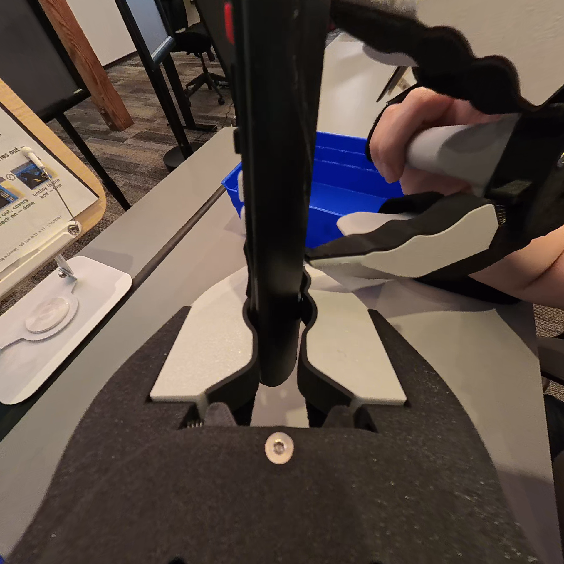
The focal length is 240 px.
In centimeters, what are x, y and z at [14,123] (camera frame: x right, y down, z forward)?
(-29.0, -17.2, 25.6)

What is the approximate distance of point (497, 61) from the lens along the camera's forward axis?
69 mm

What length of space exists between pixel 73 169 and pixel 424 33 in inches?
15.40

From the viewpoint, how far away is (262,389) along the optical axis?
0.304m

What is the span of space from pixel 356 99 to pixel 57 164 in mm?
890

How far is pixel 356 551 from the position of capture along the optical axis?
37mm

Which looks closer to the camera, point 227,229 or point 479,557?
point 479,557

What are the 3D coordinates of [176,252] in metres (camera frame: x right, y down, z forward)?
(-0.200, -0.057, 0.449)

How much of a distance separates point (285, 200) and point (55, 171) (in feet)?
1.213

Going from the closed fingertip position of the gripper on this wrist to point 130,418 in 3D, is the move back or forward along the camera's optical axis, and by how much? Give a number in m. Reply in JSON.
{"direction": "back", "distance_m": 0.087}

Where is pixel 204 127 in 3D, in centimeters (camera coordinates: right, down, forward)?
(-72.6, -145.8, 222.7)

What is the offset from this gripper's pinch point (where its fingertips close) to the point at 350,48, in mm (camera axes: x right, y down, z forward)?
(337, -1130, 1010)

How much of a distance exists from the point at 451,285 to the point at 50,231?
1.767ft

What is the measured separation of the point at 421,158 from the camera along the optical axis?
0.135m

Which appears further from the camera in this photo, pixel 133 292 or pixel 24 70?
pixel 24 70

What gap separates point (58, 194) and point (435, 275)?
1.309ft

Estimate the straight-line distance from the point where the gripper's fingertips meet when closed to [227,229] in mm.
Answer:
362

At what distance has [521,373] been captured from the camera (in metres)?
0.292

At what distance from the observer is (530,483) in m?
0.236

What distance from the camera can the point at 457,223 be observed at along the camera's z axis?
0.100 metres

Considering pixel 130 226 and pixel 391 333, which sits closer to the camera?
pixel 391 333

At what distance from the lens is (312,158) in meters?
0.061

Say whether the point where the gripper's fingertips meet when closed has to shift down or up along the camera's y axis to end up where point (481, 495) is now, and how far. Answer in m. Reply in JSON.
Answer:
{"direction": "down", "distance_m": 0.050}

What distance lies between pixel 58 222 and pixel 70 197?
1.38 inches

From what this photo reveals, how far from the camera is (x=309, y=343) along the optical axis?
0.079 meters

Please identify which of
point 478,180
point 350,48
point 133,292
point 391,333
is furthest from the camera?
point 350,48

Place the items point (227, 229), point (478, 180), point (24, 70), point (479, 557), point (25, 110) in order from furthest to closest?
point (24, 70)
point (227, 229)
point (25, 110)
point (478, 180)
point (479, 557)
